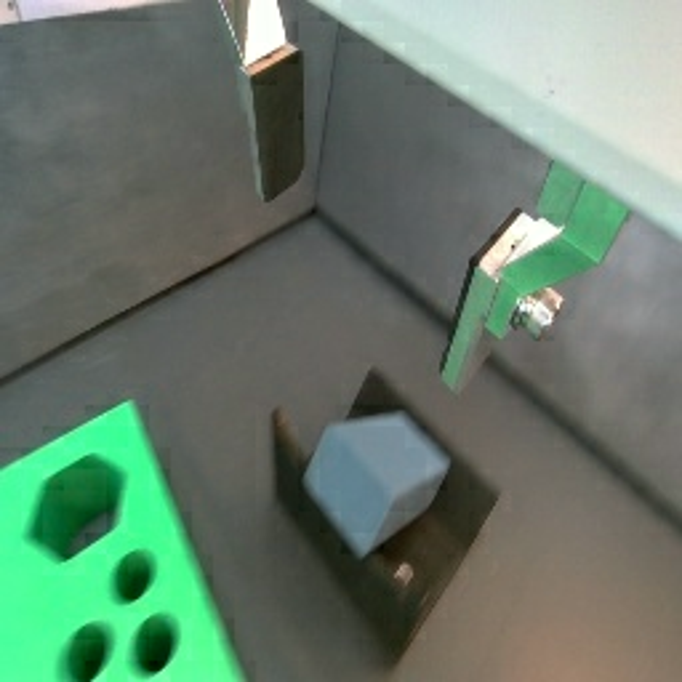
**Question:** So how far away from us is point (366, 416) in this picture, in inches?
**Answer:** Roughly 13.4 inches from the viewpoint.

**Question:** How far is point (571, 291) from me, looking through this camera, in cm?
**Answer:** Close to 37.6 centimetres.

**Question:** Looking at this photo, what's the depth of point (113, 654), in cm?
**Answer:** The camera is 20.3 centimetres from point (113, 654).

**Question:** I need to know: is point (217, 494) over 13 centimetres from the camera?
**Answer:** Yes.

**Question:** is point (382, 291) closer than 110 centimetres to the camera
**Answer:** Yes.

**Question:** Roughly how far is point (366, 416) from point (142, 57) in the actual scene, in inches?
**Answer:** It's about 13.6 inches.

